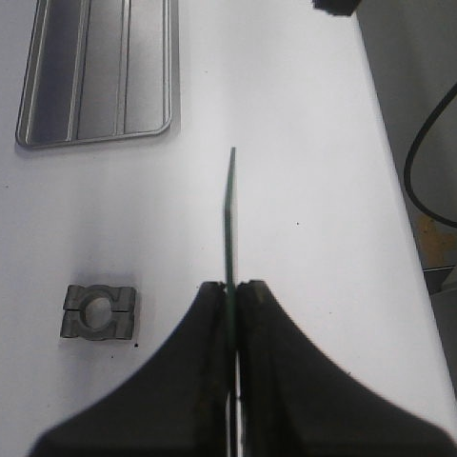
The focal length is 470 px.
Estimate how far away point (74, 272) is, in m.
0.371
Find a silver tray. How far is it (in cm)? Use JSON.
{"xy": [98, 85], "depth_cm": 44.6}
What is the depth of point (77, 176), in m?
0.409
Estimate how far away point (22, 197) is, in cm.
40.7
